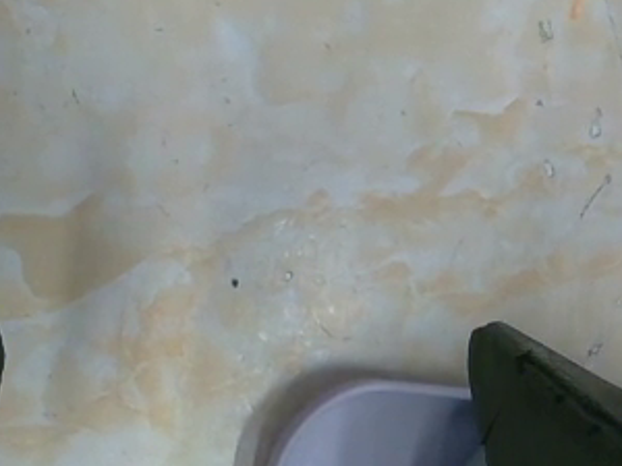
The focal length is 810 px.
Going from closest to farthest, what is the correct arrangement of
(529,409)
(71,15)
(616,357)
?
(529,409) → (71,15) → (616,357)

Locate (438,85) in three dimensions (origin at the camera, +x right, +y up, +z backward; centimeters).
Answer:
(4.1, 4.8, -27.0)

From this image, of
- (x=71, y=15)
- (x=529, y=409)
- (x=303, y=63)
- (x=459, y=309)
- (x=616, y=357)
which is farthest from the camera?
(x=616, y=357)

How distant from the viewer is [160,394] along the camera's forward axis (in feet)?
0.784

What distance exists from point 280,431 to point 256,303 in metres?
0.042

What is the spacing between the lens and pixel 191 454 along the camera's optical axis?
24.4 centimetres

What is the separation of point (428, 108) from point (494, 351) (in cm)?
14.4

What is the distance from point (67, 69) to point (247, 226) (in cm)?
7.0

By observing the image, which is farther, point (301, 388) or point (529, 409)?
point (301, 388)

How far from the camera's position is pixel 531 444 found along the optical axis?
12.1 centimetres

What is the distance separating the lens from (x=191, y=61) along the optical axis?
23.8cm

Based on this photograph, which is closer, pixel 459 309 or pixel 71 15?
pixel 71 15

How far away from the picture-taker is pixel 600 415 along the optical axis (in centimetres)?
10.2

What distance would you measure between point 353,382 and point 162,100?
0.339 ft

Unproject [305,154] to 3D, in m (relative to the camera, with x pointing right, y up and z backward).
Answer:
(-0.002, 0.024, -0.253)

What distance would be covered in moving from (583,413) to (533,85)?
0.656 feet

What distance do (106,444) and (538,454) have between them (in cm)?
15.1

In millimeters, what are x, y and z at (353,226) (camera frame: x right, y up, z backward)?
(13, 2, -261)

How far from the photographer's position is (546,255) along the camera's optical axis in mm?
290

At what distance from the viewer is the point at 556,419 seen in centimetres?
11.2

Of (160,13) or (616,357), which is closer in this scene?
(160,13)

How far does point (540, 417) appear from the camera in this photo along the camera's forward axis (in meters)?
0.118

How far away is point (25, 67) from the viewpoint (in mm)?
219
